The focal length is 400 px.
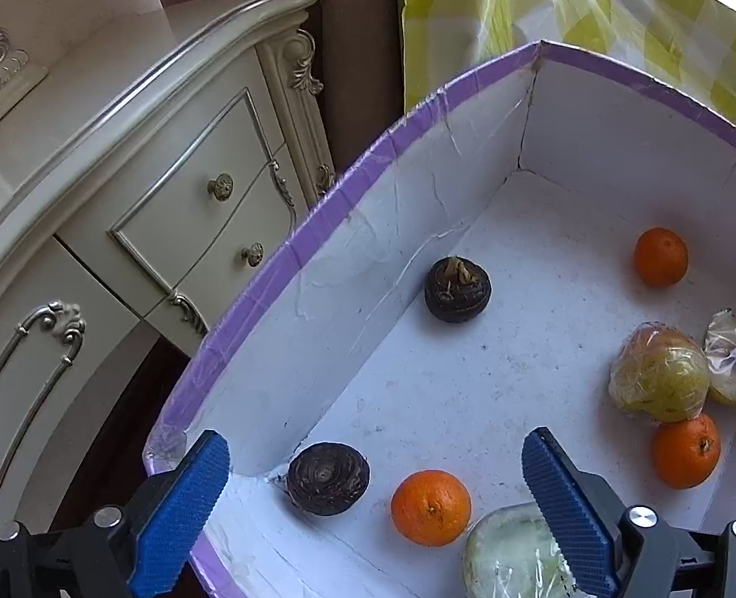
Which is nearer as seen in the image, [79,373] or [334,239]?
[334,239]

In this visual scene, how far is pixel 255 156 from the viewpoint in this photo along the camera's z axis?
433 millimetres

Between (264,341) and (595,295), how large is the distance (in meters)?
0.208

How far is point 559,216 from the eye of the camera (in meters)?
0.264

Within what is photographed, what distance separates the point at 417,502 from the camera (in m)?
0.159

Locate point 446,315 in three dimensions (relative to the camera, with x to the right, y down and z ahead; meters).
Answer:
(0.045, 0.009, 0.225)

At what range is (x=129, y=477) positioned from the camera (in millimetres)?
916

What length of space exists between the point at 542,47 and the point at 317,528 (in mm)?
310

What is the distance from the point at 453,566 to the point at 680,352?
16.4cm

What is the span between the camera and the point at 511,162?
0.897 feet

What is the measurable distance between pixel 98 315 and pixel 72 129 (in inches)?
7.02

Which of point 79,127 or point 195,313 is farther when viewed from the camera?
point 195,313

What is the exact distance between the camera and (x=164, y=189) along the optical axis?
0.319 metres

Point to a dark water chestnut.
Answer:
(328, 478)

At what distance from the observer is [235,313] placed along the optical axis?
121 millimetres

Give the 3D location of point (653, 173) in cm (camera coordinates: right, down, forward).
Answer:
(19.6, -9.2, 21.4)

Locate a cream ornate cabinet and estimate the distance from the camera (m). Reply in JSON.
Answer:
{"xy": [52, 262], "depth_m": 0.252}

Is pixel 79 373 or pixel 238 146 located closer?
pixel 79 373

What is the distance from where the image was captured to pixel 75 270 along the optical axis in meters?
0.277
